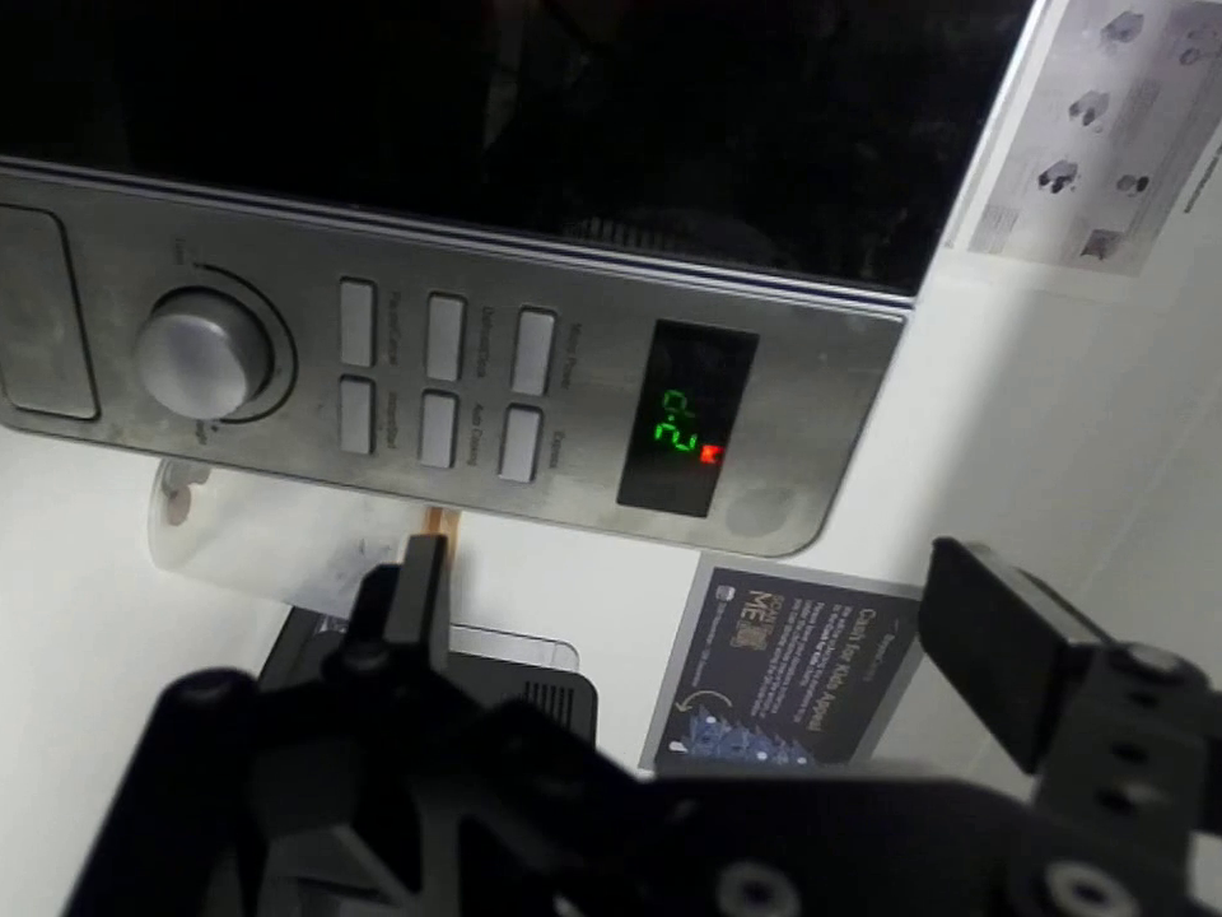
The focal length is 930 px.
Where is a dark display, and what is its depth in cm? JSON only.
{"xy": [700, 358], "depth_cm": 22.1}
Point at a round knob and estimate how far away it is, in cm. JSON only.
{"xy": [201, 339], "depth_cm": 22.4}
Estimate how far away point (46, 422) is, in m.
0.26
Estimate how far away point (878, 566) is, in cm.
86.1
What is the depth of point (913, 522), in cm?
82.3
